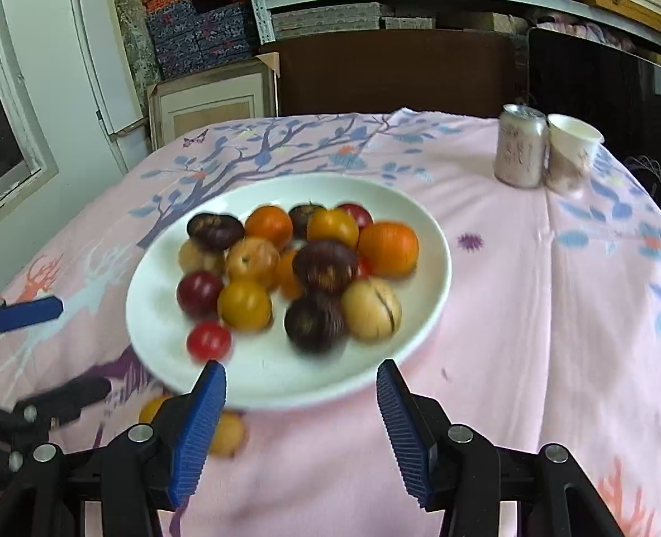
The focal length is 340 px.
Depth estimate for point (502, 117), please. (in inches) 13.5in.
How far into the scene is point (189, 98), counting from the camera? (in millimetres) 1213mm.
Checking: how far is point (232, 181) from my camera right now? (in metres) 0.443m.
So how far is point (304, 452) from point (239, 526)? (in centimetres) 5.9cm.
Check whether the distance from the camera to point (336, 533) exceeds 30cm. No.
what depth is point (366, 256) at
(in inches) 9.7in.
